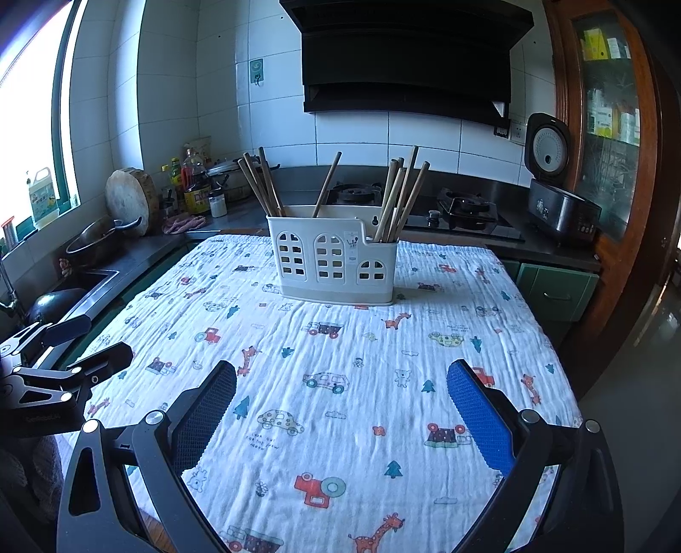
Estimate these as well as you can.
* **the spot at x=307, y=113 or the spot at x=418, y=223 farther away:** the spot at x=307, y=113
* **the spot at x=383, y=232 camera depth:** 34.6 cm
* **the spot at x=221, y=207 camera depth:** 91.0 cm
* **closer to camera (the spot at x=496, y=414 vs the spot at x=240, y=406):** the spot at x=496, y=414
* **distance between the spot at x=496, y=414 and the spot at x=252, y=332:** 34.9 cm
* **camera depth of the spot at x=252, y=332:** 36.6 cm
